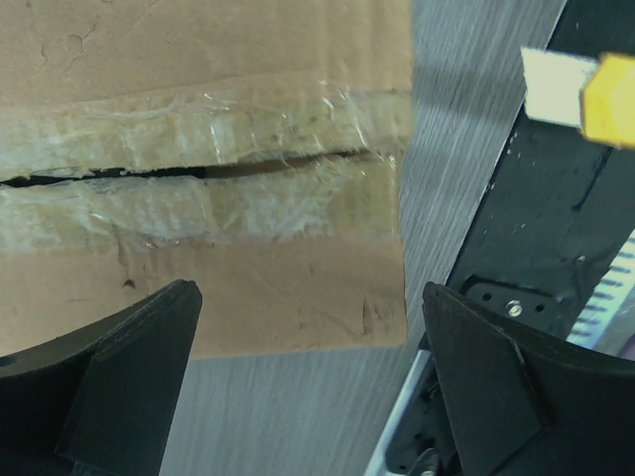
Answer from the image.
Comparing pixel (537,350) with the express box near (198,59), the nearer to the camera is pixel (537,350).
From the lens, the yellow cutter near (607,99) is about 109 millimeters away.
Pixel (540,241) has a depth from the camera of 257 millimeters.
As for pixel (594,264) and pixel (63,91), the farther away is pixel (594,264).
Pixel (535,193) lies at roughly 245 millimeters from the camera.
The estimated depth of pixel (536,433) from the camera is 74 millimeters.
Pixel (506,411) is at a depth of 85 millimeters.
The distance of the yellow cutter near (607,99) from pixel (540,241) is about 168 millimeters.
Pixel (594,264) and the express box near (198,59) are 276 millimeters apart.
